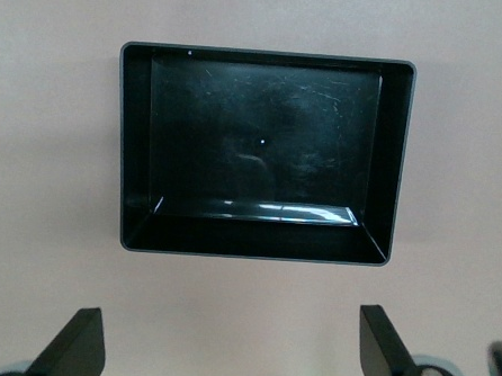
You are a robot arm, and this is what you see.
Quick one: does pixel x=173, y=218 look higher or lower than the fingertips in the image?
In the image, pixel x=173, y=218 appears higher than the fingertips.
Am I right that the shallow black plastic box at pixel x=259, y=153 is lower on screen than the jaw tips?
No.
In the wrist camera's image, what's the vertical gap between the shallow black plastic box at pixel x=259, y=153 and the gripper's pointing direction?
Roughly 0.5 inches up.
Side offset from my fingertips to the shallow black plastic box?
It's 0.5 inches to the right.
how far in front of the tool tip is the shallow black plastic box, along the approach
That'd be 16.9 inches.
